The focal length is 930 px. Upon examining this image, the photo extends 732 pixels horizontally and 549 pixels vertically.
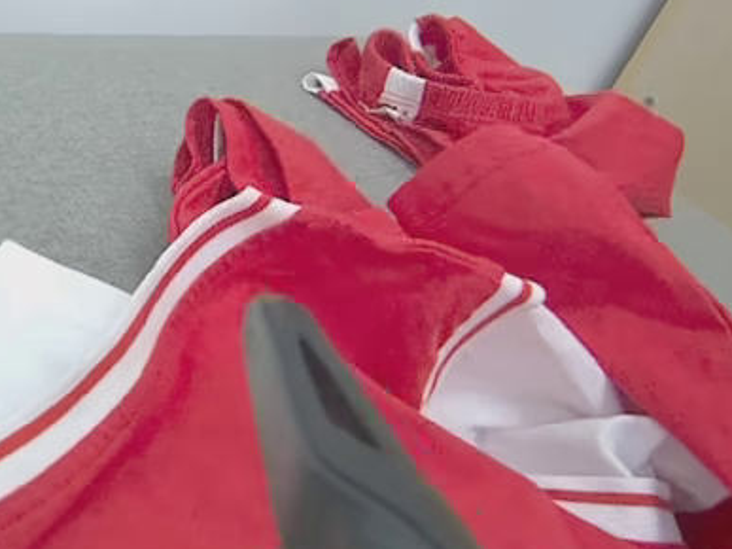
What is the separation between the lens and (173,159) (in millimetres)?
391

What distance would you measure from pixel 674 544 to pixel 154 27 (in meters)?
0.535

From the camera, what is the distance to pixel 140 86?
0.449 m

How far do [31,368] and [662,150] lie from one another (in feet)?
1.265

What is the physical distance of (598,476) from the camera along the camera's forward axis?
0.295 m

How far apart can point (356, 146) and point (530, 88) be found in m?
0.108

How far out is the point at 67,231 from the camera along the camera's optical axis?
31.5 centimetres

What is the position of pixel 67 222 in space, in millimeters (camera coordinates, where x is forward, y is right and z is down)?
(319, -103, -18)

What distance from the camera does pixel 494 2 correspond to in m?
1.008

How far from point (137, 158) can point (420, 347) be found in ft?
0.530

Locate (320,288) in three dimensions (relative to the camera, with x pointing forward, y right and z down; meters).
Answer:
(0.268, -0.013, 0.004)

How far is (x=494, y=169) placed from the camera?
326 millimetres

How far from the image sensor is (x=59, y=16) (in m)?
0.622

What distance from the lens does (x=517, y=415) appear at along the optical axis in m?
0.306

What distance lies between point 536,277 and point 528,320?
0.036 m

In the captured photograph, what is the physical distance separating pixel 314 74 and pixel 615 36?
79.8 cm

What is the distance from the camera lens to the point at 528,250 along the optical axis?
321 millimetres

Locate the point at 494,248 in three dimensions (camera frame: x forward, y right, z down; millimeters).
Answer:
(326, 38, -8)
